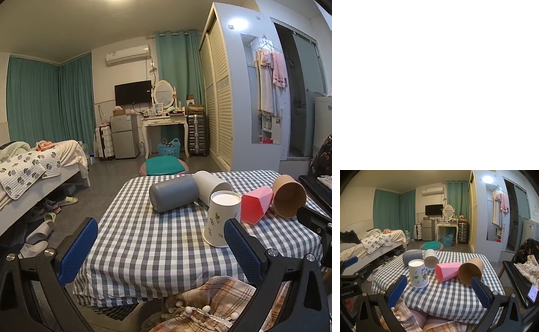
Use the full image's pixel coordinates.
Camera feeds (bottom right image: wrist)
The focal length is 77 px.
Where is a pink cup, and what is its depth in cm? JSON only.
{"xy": [447, 271], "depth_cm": 25.5}
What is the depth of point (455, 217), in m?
2.54
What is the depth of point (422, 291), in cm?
22.2
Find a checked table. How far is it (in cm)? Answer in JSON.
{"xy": [452, 294], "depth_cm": 21.0}
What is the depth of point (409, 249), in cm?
218.3
